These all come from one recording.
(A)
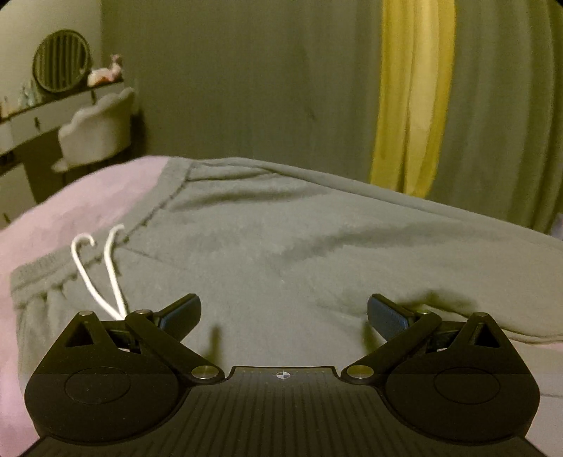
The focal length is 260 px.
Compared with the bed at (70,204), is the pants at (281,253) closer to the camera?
Yep.
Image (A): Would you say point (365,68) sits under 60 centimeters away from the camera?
Nope.
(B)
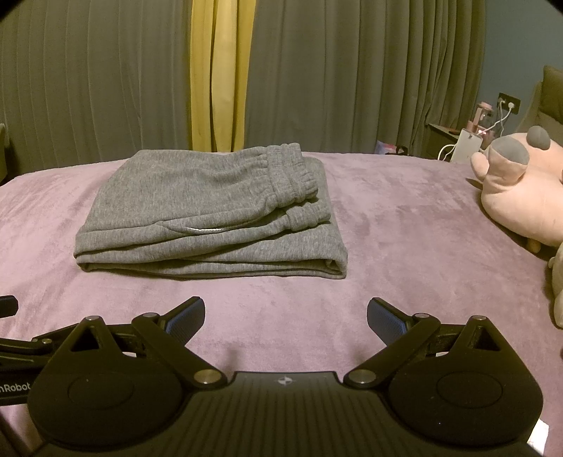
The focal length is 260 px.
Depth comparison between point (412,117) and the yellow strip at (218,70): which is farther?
point (412,117)
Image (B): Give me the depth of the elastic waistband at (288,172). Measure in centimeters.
34.3
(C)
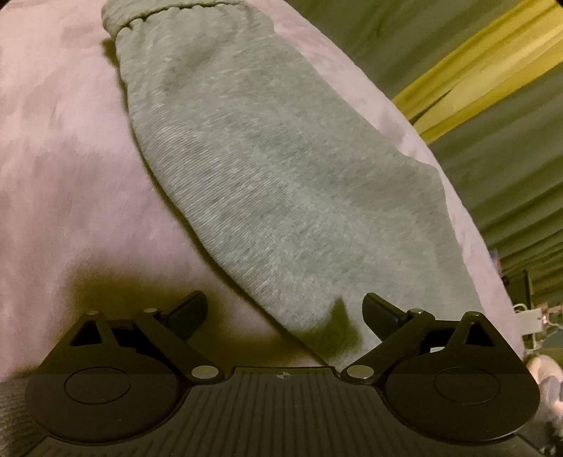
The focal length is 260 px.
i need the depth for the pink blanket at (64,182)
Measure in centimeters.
11.0
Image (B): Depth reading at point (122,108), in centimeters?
94.9
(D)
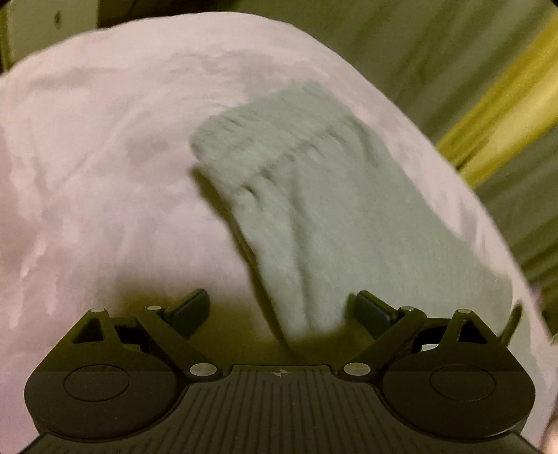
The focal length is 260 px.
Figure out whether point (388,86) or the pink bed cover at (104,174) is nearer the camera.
pink bed cover at (104,174)
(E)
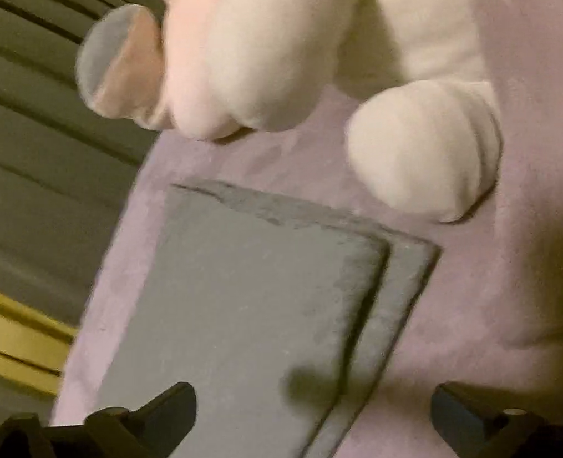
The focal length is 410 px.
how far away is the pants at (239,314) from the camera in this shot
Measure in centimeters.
23.8
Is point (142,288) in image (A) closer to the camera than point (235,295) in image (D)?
Nope.
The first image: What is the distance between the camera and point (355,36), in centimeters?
75.7
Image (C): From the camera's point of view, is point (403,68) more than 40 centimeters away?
Yep.
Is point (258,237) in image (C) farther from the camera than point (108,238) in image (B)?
Nope.
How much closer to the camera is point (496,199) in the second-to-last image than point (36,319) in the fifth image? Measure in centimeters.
22.3
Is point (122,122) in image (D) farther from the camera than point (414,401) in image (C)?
Yep.
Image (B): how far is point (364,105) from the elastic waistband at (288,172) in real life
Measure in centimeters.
110.4
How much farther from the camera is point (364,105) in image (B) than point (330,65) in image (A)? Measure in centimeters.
32.6
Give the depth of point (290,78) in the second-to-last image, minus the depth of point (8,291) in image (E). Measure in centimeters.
-81.6
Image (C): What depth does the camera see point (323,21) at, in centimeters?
82.3
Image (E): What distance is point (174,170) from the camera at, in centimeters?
44.7
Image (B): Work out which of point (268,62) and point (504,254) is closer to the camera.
point (504,254)
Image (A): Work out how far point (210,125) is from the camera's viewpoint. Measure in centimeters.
113.2
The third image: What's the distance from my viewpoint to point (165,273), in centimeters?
13.5
